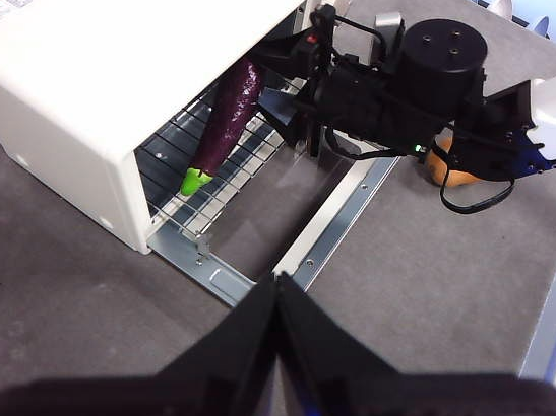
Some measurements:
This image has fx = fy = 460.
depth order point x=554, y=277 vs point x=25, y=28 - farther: Point x=554, y=277
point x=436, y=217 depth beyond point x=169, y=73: 206 mm
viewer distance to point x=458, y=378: 57 mm
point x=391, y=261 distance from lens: 542 mm
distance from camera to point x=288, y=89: 573 mm
